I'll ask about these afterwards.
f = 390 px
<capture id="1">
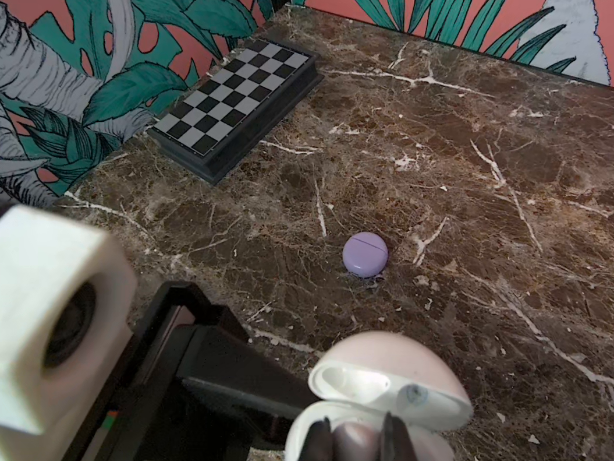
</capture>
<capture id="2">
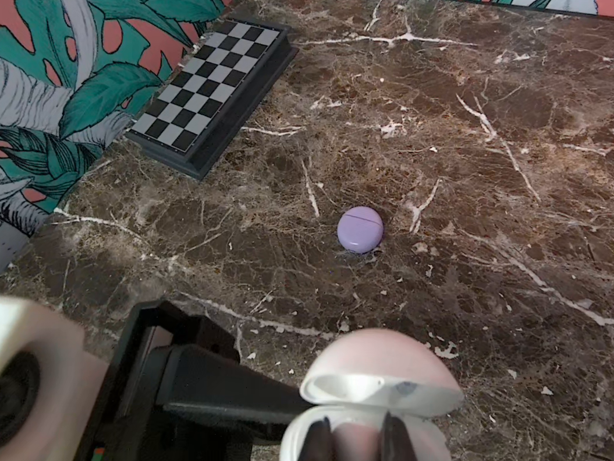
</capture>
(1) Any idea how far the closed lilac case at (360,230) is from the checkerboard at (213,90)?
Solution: 11.8 inches
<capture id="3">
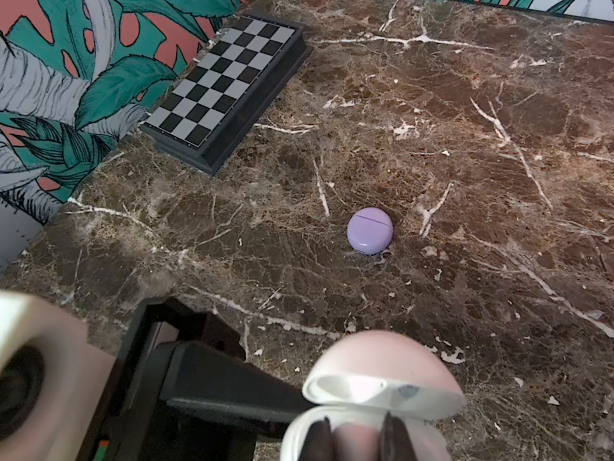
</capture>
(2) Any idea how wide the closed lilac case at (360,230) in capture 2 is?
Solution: 2.0 inches
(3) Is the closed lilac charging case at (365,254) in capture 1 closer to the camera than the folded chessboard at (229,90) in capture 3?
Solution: Yep
